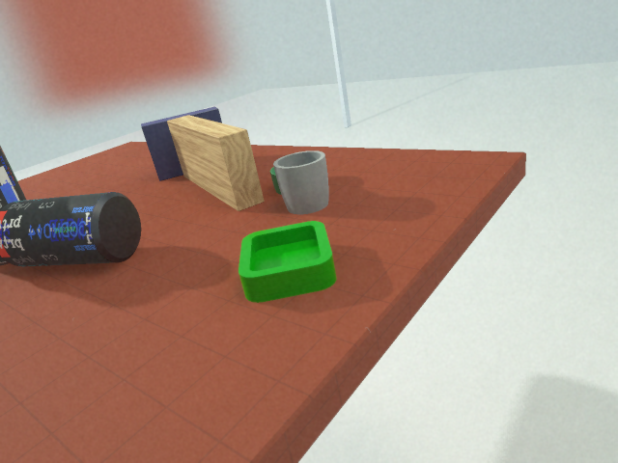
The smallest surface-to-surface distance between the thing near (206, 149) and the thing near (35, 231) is 9.8 centimetres.
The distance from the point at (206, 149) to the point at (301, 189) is 14.2 centimetres.
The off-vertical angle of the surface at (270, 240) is 0°.
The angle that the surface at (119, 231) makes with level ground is 90°.
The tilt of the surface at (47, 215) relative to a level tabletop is 39°.
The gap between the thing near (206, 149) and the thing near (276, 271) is 11.5 centimetres.
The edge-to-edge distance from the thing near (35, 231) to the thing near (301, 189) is 14.1 centimetres.
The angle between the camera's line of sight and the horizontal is 25°.
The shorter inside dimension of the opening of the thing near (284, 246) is 5.3 centimetres.
